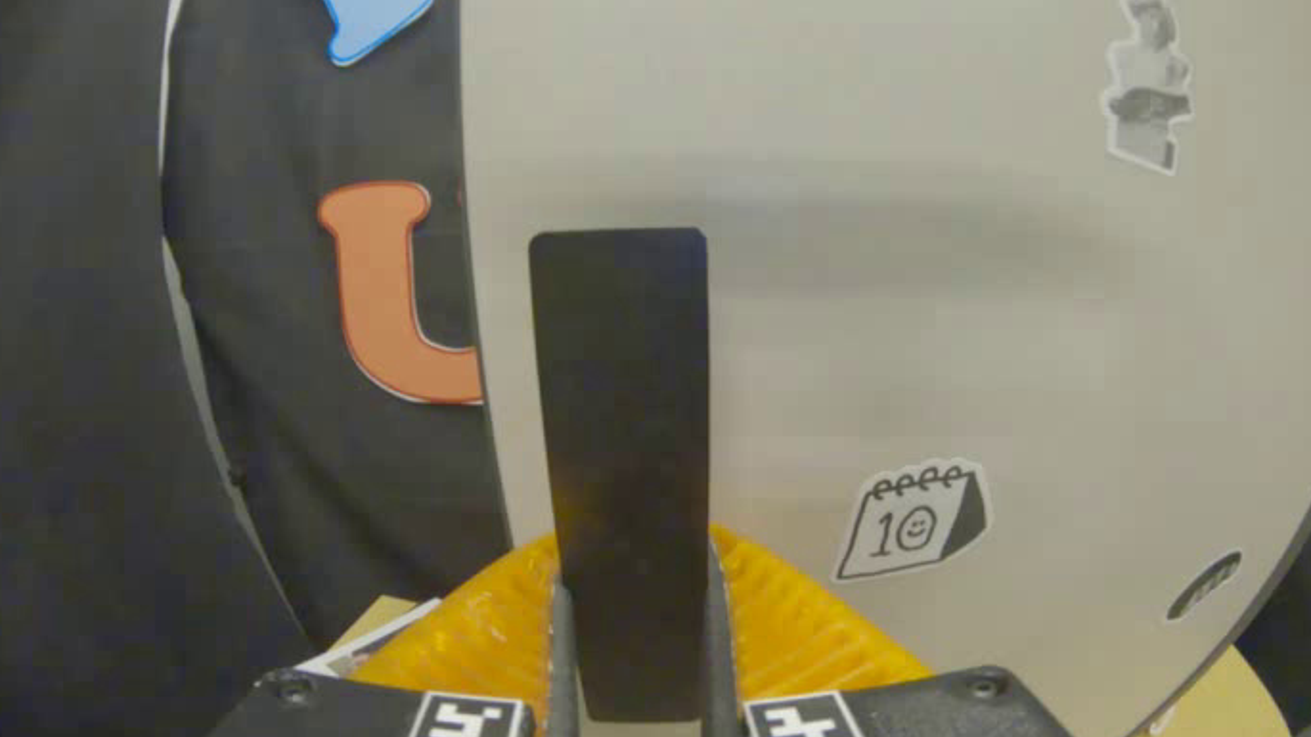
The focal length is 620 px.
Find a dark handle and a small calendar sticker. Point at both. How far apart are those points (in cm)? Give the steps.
Dark handle: at (619, 456), depth ≈ 12.0 cm
Small calendar sticker: at (910, 521), depth ≈ 16.1 cm
Offset in the image plane ≈ 9.7 cm
Depth offset = 16.1 − 12.0 = 4.1 cm
Distance = √(offset in the image plane² + depth offset²) = √(9.7² + 4.1²) = 10.5 cm
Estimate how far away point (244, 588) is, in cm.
67.1
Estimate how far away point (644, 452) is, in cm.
11.9
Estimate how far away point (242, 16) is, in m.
0.675
